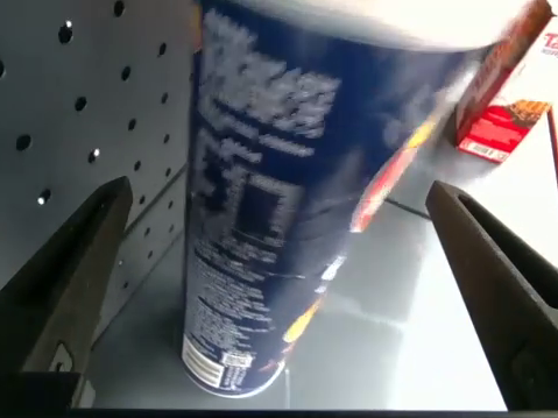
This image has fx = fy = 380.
Is the surface at [405, 98] out past 0.04 m from the camera? Answer yes or no.
yes

Is the surface at [474, 134] out past 0.2 m from the camera? Answer yes or no.
yes

Is the surface at [281, 76] out past 0.04 m from the camera? Answer yes or no.
yes

Is the surface at [36, 149] out past 0.3 m from the camera? Answer yes or no.
no

Is the surface at [369, 250] out past 0.15 m from the camera? Answer yes or no.
yes

Is the surface at [442, 136] out past 0.5 m from the camera? Answer yes or no.
no

The surface at [506, 161] closer than 0.77 m to the lens? Answer yes or no.
yes

